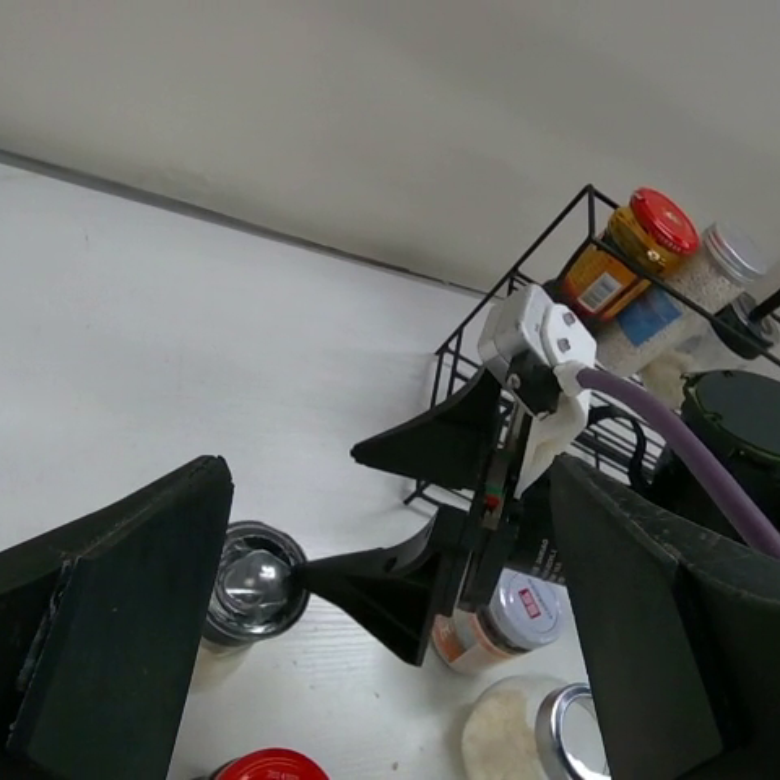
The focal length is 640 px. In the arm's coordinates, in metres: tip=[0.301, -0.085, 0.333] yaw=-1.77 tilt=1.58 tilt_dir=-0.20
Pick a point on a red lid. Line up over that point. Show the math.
Red lid: at (657, 212)
Where the gripper would land: (134, 736)
Error right in the picture ≈ 0.242 m
Error up in the picture ≈ 0.328 m
Picture right, in the arm's axes = (cos(yaw), sin(yaw)) = (cos(-1.77), sin(-1.77)) = (-0.198, -0.980)
Picture up, in the arm's axes = (-sin(yaw), cos(yaw)) = (0.980, -0.198)
Move = error right × picture right + error up × picture up = 0.242 × (-0.198, -0.980) + 0.328 × (0.980, -0.198) = (0.274, -0.302) m
Goal = tip + move = (0.301, -0.085) + (0.274, -0.302) = (0.575, -0.387) m
Length of the move = √(0.274² + (-0.302)²) = 0.408 m
Lined up before moving (within 0.02 m)? 0.408 ≥ 0.02, so no
